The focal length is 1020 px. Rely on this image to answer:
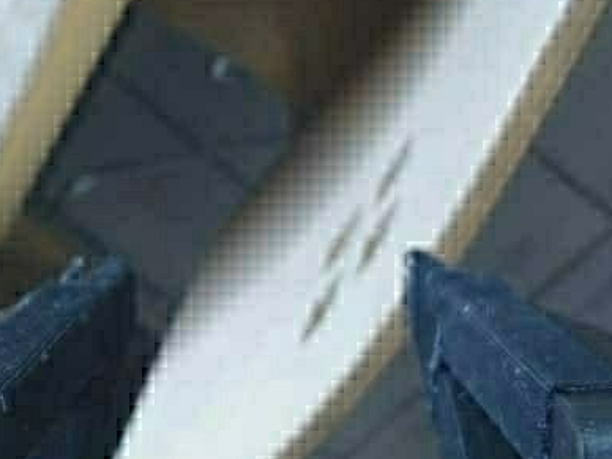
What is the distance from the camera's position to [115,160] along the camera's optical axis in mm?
1354

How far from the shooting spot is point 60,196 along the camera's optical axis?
4.637ft

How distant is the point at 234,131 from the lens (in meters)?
1.27

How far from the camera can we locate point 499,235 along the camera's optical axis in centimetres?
121.6

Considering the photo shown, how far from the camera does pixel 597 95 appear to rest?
1.09 m

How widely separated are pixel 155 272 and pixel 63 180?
0.18m

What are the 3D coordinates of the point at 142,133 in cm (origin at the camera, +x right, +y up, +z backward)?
(-21.0, 12.4, -131.3)

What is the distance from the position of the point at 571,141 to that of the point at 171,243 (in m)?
0.56

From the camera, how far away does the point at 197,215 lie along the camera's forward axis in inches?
53.37

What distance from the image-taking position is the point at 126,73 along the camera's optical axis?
4.184 feet

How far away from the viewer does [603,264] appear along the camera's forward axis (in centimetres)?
119.3

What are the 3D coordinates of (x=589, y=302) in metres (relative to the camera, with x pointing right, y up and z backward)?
(0.341, -0.088, -1.226)

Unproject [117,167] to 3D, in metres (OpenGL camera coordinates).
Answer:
(-0.250, 0.082, -1.355)

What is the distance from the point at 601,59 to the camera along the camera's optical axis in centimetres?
106.5

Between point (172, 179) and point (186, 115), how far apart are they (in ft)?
0.33
